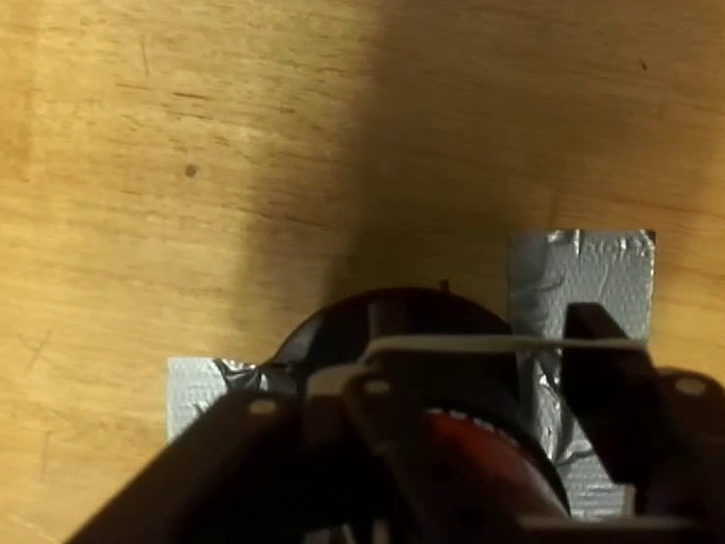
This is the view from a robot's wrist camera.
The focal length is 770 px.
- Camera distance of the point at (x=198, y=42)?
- Close to 24cm.
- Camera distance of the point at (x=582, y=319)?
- Close to 16cm.
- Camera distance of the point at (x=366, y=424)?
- Close to 12cm.
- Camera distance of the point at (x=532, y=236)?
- Close to 26cm.
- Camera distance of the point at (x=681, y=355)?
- Close to 27cm.
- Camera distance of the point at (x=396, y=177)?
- Close to 25cm.
